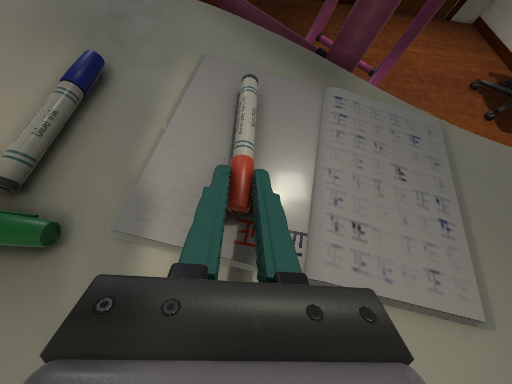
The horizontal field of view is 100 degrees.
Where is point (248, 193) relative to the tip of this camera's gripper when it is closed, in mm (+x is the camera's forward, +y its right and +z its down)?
(-11, 6, 13)

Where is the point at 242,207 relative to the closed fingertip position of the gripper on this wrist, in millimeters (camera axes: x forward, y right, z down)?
(-17, 2, 23)

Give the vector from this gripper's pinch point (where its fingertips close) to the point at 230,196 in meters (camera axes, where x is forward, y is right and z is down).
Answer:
(-0.013, -0.007, 0.015)

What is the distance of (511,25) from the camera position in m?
1.902

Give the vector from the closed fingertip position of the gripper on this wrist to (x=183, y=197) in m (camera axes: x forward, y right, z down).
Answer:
(-0.001, -0.045, 0.016)

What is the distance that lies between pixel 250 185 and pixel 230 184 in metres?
0.015

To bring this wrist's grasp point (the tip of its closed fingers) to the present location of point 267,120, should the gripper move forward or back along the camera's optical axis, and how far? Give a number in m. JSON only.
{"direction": "forward", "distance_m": 0.045}

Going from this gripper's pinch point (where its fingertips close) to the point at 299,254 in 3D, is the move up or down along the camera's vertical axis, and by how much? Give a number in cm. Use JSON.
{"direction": "down", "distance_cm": 5.9}

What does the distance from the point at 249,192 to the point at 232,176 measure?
1.8 centimetres

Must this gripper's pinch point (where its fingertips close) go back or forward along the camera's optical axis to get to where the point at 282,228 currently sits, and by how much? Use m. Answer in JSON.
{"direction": "back", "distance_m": 0.064}

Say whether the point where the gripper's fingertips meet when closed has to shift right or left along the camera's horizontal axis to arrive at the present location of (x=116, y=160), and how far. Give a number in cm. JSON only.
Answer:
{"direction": "left", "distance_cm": 10.2}

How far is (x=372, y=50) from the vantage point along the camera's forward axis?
5.564 ft

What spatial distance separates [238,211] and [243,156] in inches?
1.68

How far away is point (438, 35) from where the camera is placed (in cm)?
197.4

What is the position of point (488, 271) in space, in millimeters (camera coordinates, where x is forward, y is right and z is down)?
(182, 199, 68)

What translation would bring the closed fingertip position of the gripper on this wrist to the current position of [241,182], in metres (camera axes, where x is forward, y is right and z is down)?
(-0.012, 0.001, 0.005)

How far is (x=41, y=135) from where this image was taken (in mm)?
158

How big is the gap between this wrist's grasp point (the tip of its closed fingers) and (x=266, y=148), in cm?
4.7

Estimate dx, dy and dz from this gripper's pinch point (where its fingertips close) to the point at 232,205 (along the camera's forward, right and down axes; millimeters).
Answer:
(-17, -5, 22)

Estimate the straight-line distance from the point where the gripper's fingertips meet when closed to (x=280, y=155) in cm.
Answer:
5.0
